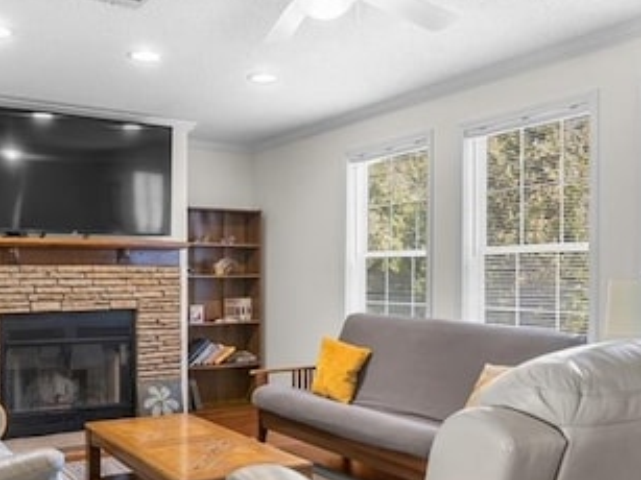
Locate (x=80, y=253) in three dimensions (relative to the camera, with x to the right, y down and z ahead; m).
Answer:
(-1.84, 0.11, 5.54)

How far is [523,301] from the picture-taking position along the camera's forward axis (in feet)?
14.7

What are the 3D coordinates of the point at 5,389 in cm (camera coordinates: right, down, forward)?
(-233, 110, 525)

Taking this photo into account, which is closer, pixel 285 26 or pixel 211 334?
pixel 285 26

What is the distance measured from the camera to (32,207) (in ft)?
17.3

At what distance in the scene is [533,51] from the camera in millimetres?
4239

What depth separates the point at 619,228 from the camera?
152 inches

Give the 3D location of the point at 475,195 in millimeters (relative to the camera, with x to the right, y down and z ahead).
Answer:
(995, -281, 4799)

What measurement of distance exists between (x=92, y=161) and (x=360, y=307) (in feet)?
7.67

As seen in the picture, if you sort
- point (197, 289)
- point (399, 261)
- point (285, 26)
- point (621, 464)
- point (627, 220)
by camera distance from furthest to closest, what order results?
1. point (197, 289)
2. point (399, 261)
3. point (627, 220)
4. point (285, 26)
5. point (621, 464)

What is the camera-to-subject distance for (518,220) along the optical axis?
4.53 meters

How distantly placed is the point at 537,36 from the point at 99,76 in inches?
104

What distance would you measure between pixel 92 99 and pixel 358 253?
90.3 inches

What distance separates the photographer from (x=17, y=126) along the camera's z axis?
5.24 meters

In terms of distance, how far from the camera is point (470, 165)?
4.80 m

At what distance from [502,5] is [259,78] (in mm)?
1736

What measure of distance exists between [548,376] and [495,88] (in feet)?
11.7

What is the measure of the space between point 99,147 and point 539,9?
339 centimetres

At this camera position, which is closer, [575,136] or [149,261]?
[575,136]

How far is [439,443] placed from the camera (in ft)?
4.44

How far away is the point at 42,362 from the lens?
543 centimetres

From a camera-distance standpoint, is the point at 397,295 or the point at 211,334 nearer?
the point at 397,295

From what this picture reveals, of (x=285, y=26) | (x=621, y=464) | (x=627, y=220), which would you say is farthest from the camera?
(x=627, y=220)
